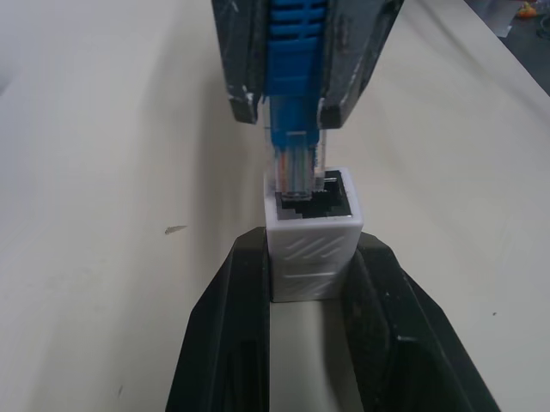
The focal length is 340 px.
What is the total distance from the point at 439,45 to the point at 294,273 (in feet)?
0.57

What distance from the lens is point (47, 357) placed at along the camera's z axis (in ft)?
0.28

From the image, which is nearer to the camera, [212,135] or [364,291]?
[364,291]

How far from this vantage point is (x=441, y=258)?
10.3 cm

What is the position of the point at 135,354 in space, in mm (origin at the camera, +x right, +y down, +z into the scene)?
(-36, 38, 87)

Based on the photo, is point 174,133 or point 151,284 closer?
point 151,284

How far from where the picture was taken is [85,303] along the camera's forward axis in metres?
0.09

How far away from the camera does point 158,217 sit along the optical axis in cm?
11.2

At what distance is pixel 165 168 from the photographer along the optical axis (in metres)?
0.13

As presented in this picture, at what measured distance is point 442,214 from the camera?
0.372 feet

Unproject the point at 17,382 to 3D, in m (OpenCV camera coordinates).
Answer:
(-0.063, 0.043, 0.082)

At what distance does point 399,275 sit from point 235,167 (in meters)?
0.08

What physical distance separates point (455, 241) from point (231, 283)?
78 mm

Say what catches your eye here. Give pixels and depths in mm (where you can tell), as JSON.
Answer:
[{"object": "blue cable", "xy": [297, 163]}, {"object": "white coupler", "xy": [314, 243], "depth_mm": 74}]

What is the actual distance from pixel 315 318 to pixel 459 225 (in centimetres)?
5.9

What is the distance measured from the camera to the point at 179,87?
16.0cm

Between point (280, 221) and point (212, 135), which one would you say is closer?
point (280, 221)

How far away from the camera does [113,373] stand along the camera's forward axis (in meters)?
0.08
